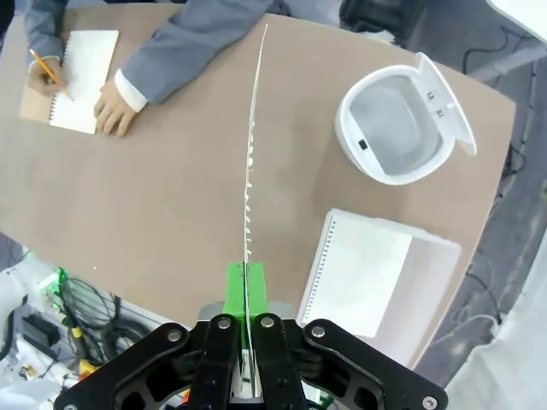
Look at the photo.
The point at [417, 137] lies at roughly 44.3 cm from the camera.
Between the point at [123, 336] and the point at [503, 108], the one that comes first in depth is the point at [503, 108].
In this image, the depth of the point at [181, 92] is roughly 48.3 cm.
